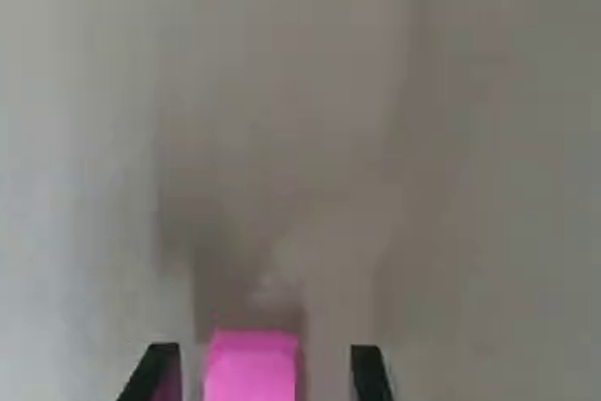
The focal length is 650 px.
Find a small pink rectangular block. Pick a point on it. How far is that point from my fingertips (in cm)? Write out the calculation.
Where the fingertips would meet: at (266, 376), depth ≈ 15.6 cm
Small pink rectangular block: at (248, 400), depth ≈ 16.6 cm
Forward = object depth − fingertip depth = 16.6 − 15.6 = 1.0 cm
Right of the fingertips ≈ -0.5 cm
Down from the fingertips ≈ 0.9 cm
Straight-line distance = √(forward² + right² + down²) = √(1.0² + (-0.5)² + 0.9²) = 1.4 cm
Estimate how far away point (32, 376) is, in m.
0.180
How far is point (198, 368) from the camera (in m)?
0.177
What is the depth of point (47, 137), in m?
0.168
